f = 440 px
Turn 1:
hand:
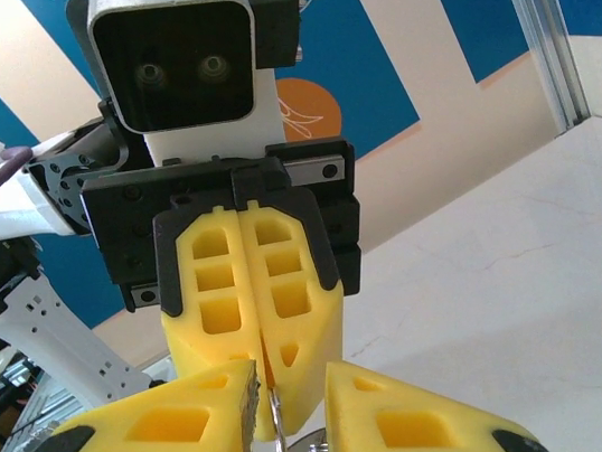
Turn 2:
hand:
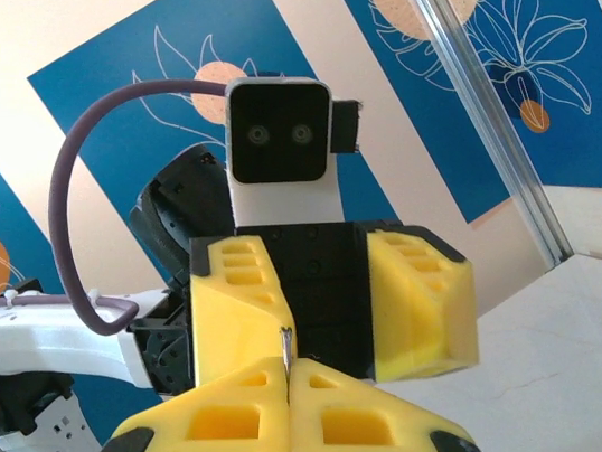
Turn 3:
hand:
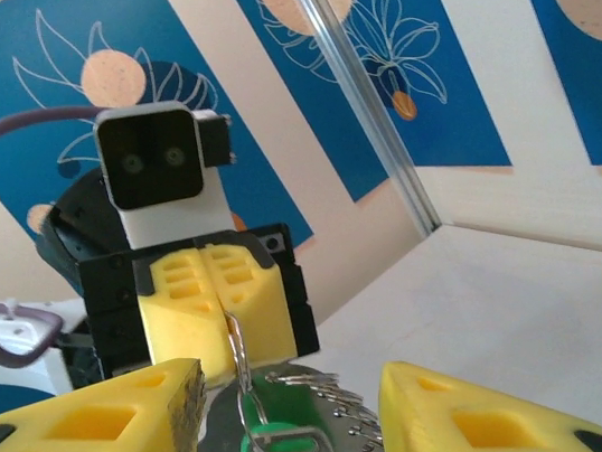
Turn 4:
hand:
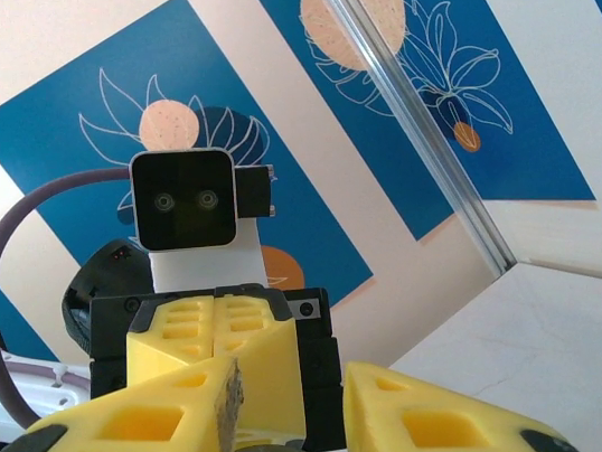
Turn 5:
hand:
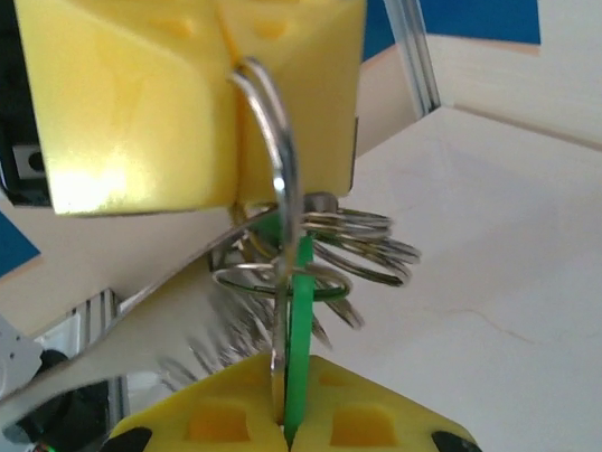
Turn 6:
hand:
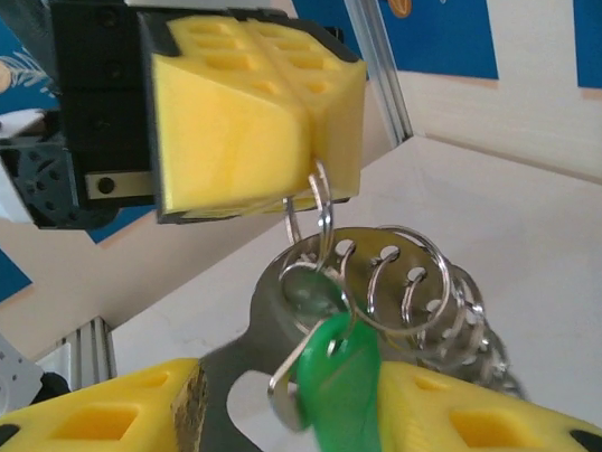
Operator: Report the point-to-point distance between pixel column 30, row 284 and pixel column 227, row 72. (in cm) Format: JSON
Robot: {"estimate_cm": 80.8}
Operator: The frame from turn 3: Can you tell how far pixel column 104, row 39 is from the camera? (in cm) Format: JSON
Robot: {"estimate_cm": 71.2}
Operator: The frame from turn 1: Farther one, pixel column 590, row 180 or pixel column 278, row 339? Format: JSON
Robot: {"estimate": "pixel column 590, row 180"}
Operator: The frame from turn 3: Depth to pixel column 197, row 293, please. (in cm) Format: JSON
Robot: {"estimate_cm": 14.8}
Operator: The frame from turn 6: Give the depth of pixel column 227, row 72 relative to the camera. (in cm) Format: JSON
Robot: {"estimate_cm": 9.2}
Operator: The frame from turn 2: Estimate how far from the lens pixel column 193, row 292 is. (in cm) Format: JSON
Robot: {"estimate_cm": 12.4}
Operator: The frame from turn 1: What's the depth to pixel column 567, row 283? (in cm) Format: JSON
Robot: {"estimate_cm": 50.3}
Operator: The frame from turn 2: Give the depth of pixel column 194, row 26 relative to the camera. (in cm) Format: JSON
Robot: {"estimate_cm": 72.2}
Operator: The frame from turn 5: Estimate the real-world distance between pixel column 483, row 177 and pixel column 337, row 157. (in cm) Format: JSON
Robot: {"estimate_cm": 63.7}
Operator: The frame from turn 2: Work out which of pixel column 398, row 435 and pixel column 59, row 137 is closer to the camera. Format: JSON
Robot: {"estimate": "pixel column 398, row 435"}
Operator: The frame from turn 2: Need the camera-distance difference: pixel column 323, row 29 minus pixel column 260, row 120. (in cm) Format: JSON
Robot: {"estimate_cm": 57.8}
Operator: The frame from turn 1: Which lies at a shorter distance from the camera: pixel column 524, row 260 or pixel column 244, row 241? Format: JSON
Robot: {"estimate": "pixel column 244, row 241"}
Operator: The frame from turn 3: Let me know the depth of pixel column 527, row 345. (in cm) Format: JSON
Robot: {"estimate_cm": 55.1}
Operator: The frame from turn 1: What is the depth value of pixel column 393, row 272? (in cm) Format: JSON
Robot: {"estimate_cm": 68.5}
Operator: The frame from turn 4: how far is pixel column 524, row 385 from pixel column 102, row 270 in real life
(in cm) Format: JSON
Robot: {"estimate_cm": 55.3}
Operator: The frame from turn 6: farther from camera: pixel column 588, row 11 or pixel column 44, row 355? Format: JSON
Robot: {"estimate": "pixel column 44, row 355"}
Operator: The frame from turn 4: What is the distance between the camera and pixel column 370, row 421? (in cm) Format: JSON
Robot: {"estimate_cm": 7.0}
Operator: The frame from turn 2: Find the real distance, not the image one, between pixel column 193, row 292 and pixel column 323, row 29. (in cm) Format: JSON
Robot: {"estimate_cm": 72.8}
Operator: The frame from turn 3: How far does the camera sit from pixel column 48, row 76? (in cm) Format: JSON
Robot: {"estimate_cm": 68.8}
